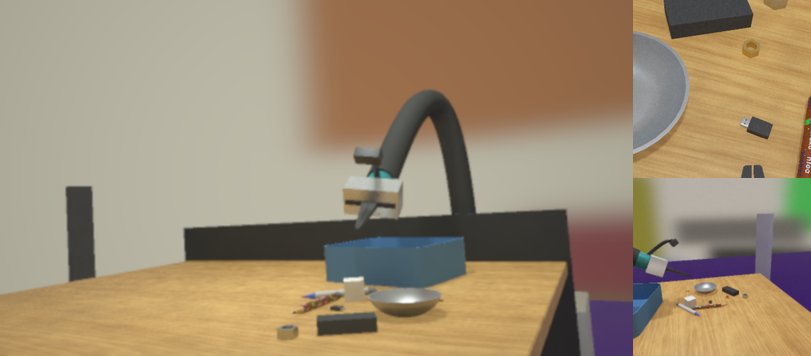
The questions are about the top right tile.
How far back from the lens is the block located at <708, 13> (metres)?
0.314 metres

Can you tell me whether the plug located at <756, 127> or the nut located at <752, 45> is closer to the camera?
the plug

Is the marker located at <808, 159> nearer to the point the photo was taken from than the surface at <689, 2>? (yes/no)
yes

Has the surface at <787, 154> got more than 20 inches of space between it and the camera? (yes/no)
no

